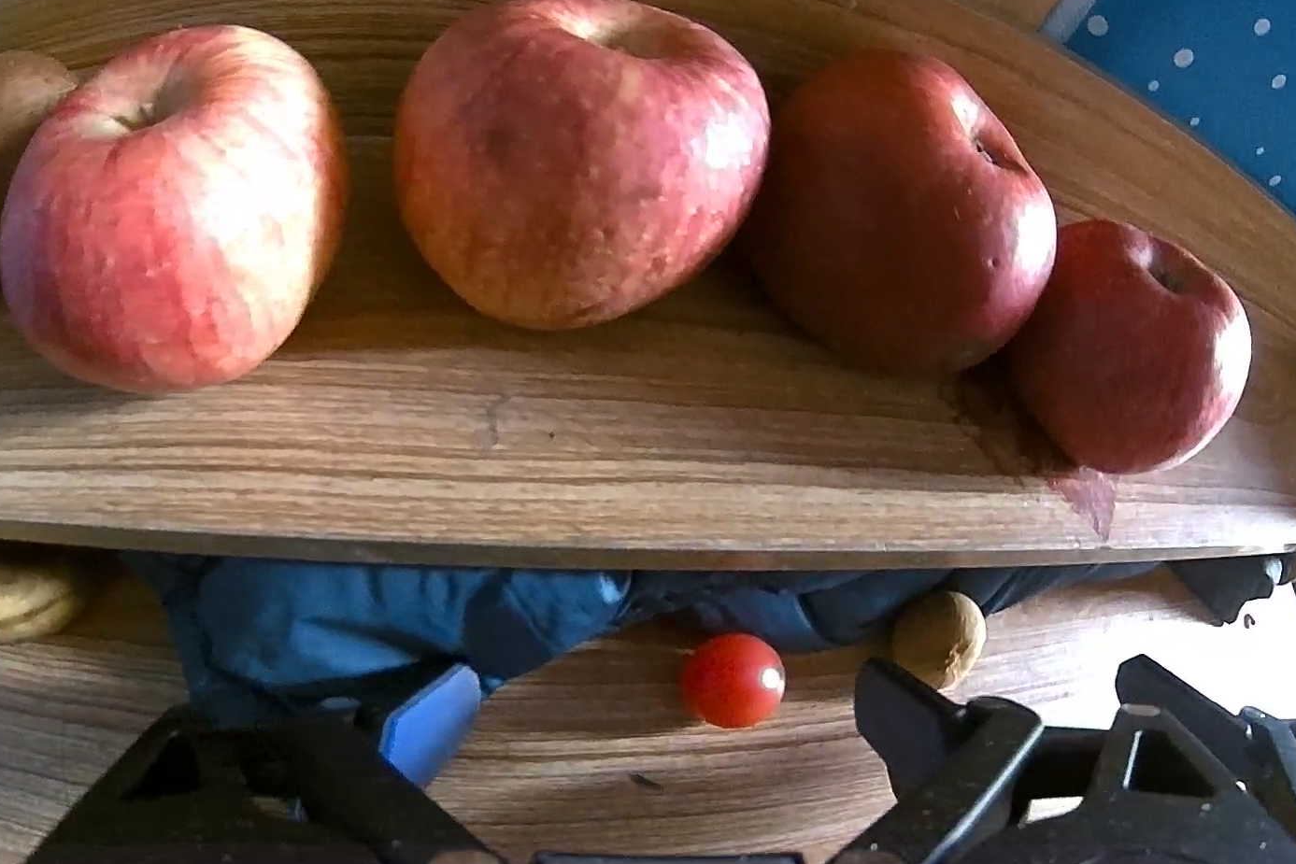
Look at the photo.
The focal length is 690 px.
Tell me how wide the cherry tomato at (733, 680) is. Round it. Tell me briefly. -> Best guess: 3 cm.
what's the real distance the cherry tomato at (733, 680) to the small brown fruit at (939, 638)
Round it. Tell me briefly. -> Around 6 cm, point to point.
